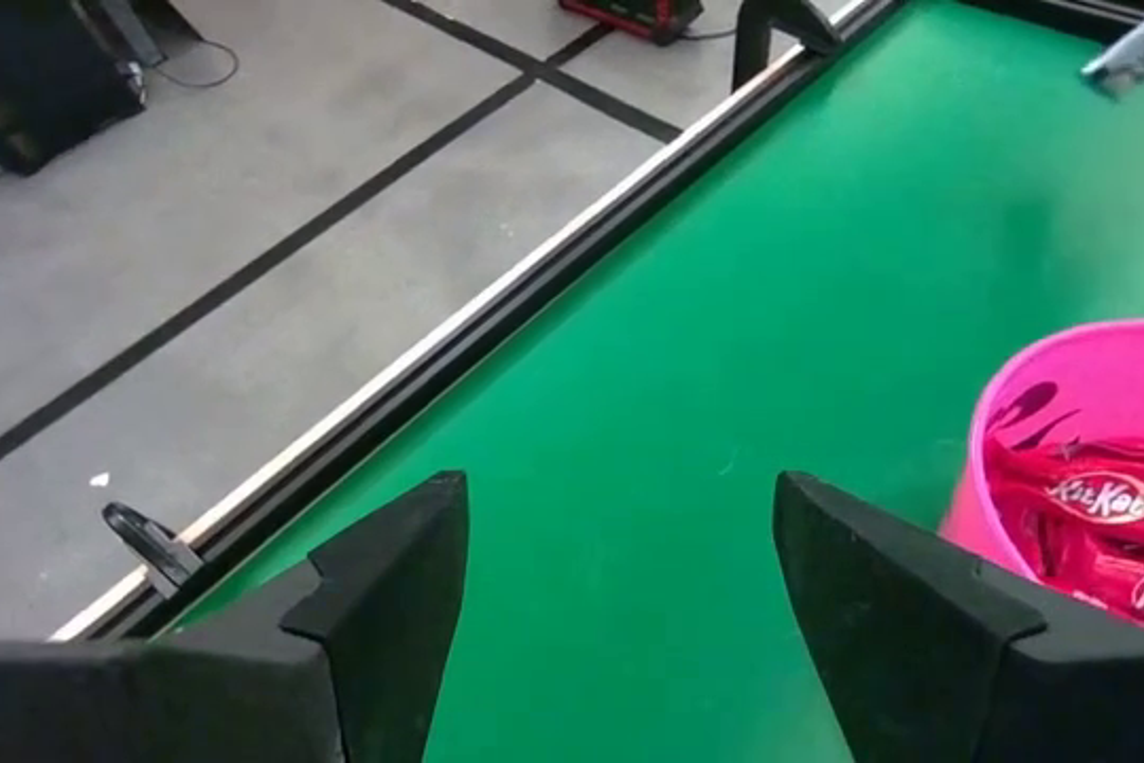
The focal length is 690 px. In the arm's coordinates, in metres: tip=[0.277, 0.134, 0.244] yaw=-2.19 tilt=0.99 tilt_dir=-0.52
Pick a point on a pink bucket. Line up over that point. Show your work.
Pink bucket: at (1136, 378)
Spot straight below the gripper: (677, 754)
Error right in the picture: about 0.199 m
Error up in the picture: about 0.117 m
Picture right, in the arm's axes = (cos(yaw), sin(yaw)) = (cos(-2.19), sin(-2.19)) = (-0.580, -0.814)
Picture up, in the arm's axes = (-sin(yaw), cos(yaw)) = (0.814, -0.580)
Move = error right * picture right + error up * picture up = 0.199 * (-0.580, -0.814) + 0.117 * (0.814, -0.580) = (-0.020, -0.230) m
Goal = tip + move = (0.277, 0.134) + (-0.020, -0.230) = (0.257, -0.096) m
Length of the move = sqrt((-0.020)^2 + (-0.230)^2) = 0.231 m
Lined up before moving (within 0.02 m)? 0.231 >= 0.02, so no
